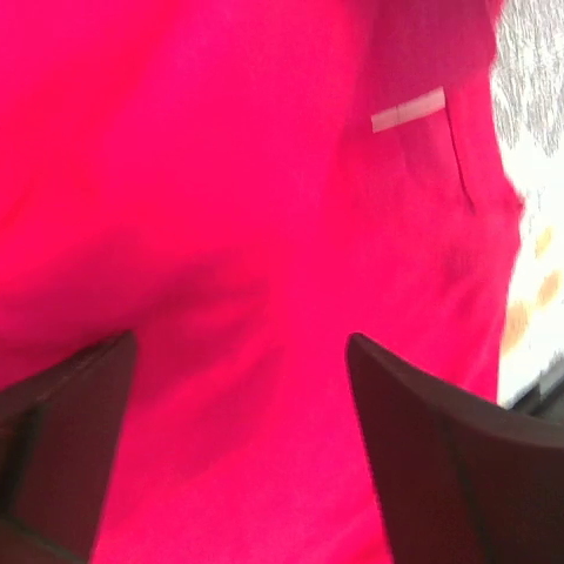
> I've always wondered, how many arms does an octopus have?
Eight arms
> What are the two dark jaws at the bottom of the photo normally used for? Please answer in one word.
Gripping
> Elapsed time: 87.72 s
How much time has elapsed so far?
87.72 seconds have elapsed.
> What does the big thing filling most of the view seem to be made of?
Soft fabric
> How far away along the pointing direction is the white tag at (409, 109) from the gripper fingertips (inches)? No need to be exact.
Roughly 4 in.
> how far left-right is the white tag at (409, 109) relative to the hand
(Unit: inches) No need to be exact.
3 in right.
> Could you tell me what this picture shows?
A close-up of bright pinkish-red cloth with a small pale tag on it, seen between two dark gripper fingers, with a light patterned surface at the right edge.
